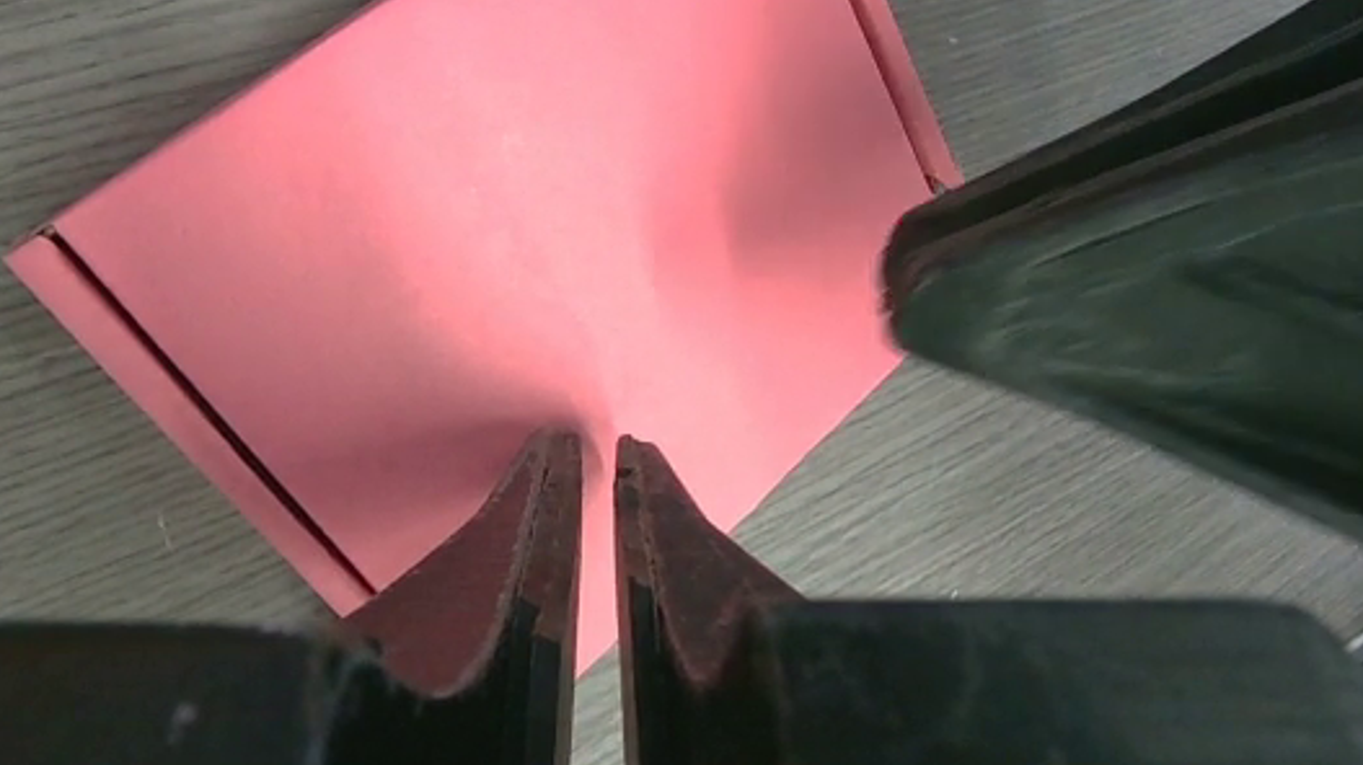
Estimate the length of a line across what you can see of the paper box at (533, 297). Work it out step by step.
Physical size ≈ 12.6 cm
Opposite edges: (233, 499), (903, 50)
Size in the image = √((903 - 233)² + (499 - 50)²) = 807 px
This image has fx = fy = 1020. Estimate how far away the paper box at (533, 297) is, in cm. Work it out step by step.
Depth = focal length × physical size / size in the image = 1020 × 12.6 / 807 = 15.9 cm
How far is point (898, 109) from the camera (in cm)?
17.4
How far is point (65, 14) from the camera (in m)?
0.135
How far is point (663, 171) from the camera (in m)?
0.153
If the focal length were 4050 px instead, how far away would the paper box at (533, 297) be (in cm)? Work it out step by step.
Depth = focal length × physical size / size in the image = 4050 × 12.6 / 807 = 63.2 cm
